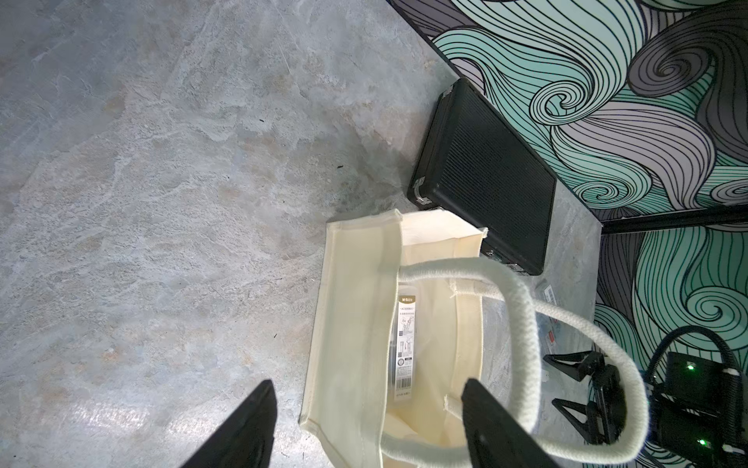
1. From the jaws, how far left or right is the labelled case at pixel x=481, y=174?
Right by 186mm
2. How far does the canvas bag at pixel x=370, y=437 sit from the gripper fingertips?
About 150mm
3. 700mm forward along the gripper axis — would that still leave it short of the labelled case at pixel x=481, y=174? Answer yes or no.
No
